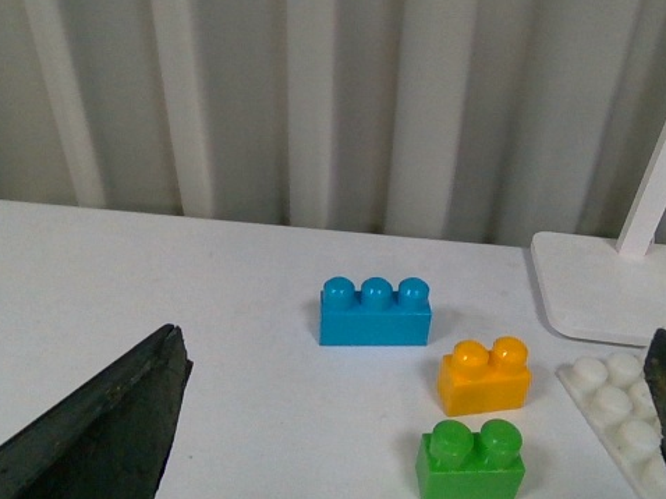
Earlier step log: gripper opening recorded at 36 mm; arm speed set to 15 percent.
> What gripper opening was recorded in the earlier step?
The recorded gripper opening was 36 mm.
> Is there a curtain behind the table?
Yes, there is.
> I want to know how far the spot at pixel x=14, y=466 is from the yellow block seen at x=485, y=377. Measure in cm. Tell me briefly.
Estimated: 39.3 cm.
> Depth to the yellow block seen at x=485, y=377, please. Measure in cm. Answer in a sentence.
The camera is 42.1 cm from the yellow block seen at x=485, y=377.
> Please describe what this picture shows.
Three toy blocks in blue, orange and green rest on a white table in front of a pale curtain, with a white knobbed plate and a white stand at the right and dark gripper fingers at the edges.
